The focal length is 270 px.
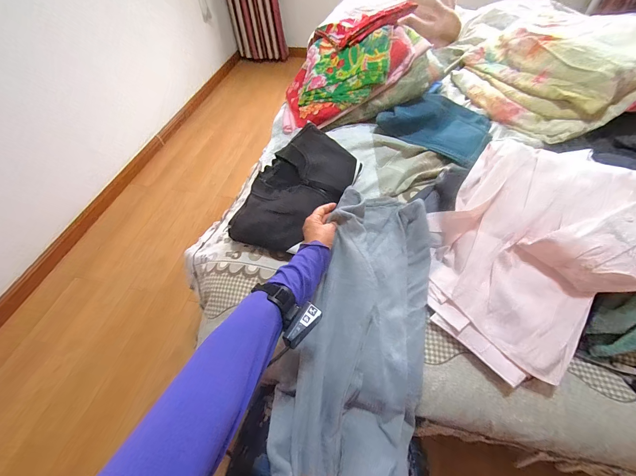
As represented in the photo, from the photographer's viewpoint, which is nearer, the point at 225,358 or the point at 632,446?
the point at 225,358

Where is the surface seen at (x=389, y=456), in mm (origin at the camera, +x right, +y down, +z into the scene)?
(116, 358, 448)

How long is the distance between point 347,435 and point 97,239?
1363mm

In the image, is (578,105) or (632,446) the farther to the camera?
(578,105)

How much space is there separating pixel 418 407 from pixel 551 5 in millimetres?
1582

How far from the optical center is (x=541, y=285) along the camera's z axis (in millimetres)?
462

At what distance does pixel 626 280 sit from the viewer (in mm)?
406

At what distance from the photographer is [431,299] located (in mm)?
545

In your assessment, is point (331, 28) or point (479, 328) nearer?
point (479, 328)

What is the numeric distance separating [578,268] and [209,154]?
185.3cm

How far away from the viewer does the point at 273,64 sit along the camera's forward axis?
2.476 m

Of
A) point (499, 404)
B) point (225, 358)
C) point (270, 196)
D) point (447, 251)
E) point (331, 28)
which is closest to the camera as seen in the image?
point (225, 358)

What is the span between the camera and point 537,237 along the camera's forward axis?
1.529 feet

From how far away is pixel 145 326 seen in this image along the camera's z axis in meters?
1.167

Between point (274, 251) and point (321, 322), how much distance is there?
208 mm

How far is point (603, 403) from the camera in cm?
44.9

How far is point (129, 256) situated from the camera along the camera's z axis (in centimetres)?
132.2

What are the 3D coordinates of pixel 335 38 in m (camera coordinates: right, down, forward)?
(0.055, -0.615, 0.841)

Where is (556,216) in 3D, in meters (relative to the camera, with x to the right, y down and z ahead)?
(0.405, -0.036, 0.465)

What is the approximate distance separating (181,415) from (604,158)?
99.0 centimetres

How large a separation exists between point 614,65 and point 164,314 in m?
1.662

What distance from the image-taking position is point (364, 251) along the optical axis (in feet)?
1.904

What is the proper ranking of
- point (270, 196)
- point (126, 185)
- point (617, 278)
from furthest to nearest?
point (126, 185)
point (270, 196)
point (617, 278)
